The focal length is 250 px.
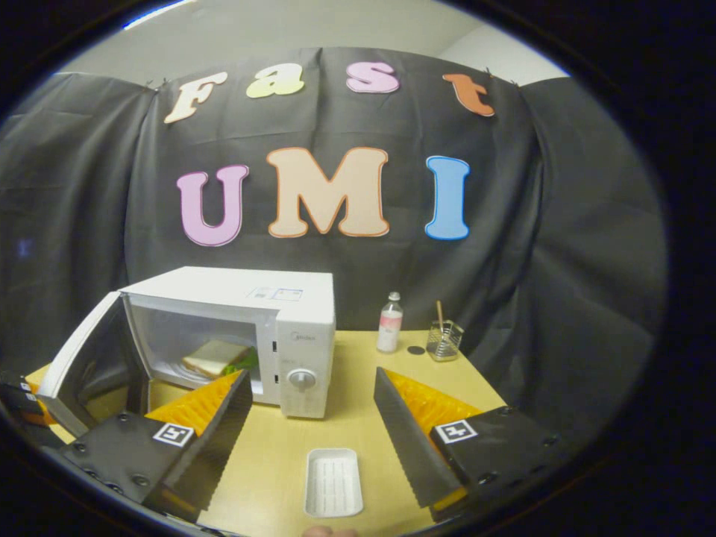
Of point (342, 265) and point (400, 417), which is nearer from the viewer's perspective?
point (400, 417)

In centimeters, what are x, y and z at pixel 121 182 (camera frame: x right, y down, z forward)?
(-90.0, -41.3, 52.1)

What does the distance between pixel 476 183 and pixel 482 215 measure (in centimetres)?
12.3

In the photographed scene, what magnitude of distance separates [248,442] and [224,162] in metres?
0.886

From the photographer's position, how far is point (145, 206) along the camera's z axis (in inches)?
23.74

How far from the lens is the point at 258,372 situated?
16.59 inches

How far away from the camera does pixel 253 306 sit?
1.070ft

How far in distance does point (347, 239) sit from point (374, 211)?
0.129m

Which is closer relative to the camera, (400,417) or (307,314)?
(400,417)

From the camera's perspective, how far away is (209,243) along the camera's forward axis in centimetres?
68.9

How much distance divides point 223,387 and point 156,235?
34.52 inches

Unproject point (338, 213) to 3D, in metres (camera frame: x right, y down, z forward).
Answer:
(-0.054, -0.188, 0.703)

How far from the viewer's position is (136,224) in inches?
23.90

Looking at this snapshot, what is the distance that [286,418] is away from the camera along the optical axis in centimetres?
35.8

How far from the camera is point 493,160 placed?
672 mm

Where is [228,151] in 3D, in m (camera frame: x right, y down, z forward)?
(-0.415, -0.465, 0.631)

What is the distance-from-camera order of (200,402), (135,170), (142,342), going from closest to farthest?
(200,402), (142,342), (135,170)

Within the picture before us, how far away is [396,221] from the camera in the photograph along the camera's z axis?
0.718m

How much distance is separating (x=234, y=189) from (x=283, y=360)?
0.638m

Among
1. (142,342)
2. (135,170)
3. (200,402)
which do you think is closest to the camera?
(200,402)

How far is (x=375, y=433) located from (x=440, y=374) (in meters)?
0.273

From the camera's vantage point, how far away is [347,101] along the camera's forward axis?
24.55 inches

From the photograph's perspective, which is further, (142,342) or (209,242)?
(209,242)
